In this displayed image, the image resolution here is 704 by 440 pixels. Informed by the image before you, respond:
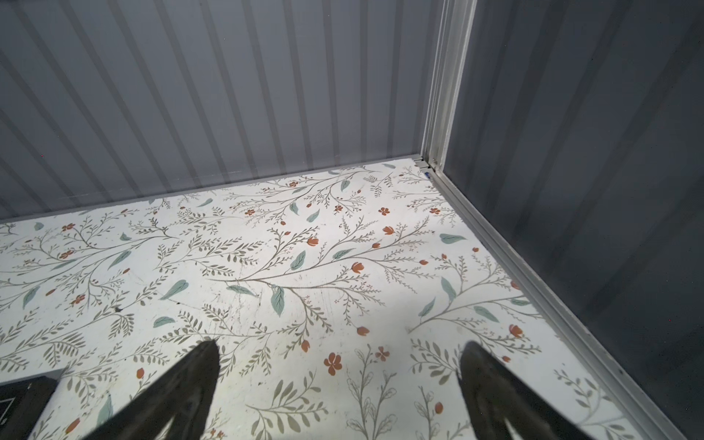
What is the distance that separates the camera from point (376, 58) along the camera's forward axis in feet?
1.371

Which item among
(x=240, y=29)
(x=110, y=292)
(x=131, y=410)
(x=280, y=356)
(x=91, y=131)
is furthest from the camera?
(x=91, y=131)

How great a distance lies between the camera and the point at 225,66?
1.270 feet

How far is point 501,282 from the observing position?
27.2cm

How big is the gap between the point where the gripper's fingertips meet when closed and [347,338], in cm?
15.9

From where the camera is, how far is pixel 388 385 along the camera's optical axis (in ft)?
0.686

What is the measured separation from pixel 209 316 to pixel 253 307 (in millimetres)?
46

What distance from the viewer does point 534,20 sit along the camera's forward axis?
0.281 metres

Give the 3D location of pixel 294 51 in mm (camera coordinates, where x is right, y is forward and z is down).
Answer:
(-71, 392, -243)

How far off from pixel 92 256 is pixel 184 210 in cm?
12.7

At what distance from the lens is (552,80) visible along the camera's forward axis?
26.9 centimetres

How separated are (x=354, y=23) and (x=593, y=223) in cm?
39.4

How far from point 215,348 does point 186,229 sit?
340 millimetres

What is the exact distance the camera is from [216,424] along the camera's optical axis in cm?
19.8

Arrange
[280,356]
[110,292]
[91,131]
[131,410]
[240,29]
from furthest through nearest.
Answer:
1. [91,131]
2. [240,29]
3. [110,292]
4. [280,356]
5. [131,410]

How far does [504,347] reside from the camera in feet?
0.734

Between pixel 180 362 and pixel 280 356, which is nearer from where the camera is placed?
pixel 180 362

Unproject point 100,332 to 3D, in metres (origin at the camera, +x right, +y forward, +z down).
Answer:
(-0.255, 0.263, 0.118)

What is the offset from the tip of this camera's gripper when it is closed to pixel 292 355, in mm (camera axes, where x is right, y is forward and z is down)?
(-43, 138, 74)

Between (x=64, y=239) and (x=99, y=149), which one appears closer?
(x=64, y=239)

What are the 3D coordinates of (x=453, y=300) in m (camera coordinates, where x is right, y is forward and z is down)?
(0.120, 0.260, 0.085)

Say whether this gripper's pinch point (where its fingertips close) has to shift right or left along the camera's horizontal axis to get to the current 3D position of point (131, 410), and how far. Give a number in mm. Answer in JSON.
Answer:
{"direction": "left", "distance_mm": 51}

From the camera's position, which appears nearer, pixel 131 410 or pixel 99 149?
pixel 131 410

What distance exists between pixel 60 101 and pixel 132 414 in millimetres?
535

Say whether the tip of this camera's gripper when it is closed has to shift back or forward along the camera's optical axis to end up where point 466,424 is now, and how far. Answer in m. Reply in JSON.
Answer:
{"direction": "forward", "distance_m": 0.092}

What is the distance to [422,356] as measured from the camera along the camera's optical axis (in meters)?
0.223

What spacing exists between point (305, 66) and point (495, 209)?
0.374m
